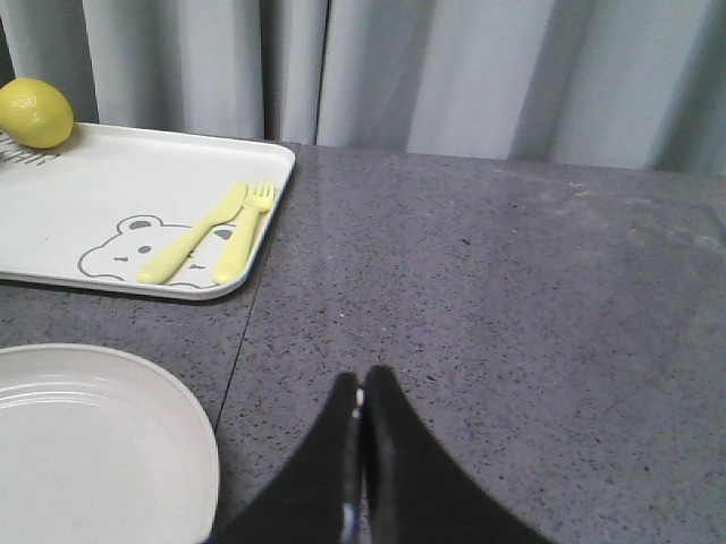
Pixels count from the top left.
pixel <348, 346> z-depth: 14.6 in
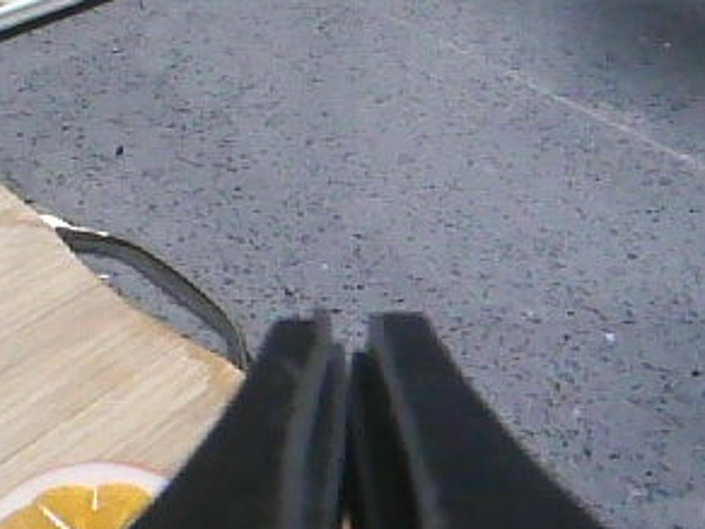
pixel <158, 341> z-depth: 13.4 in
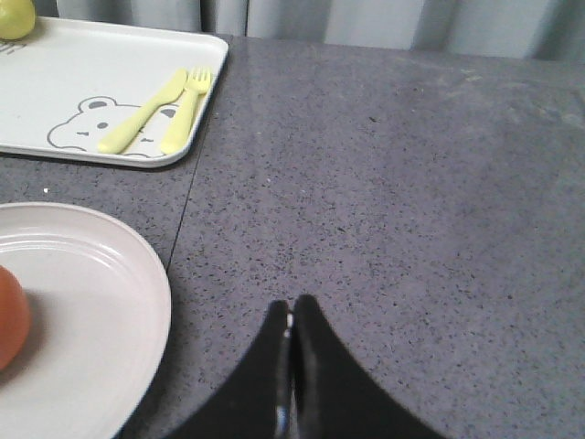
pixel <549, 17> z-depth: 23.9 in
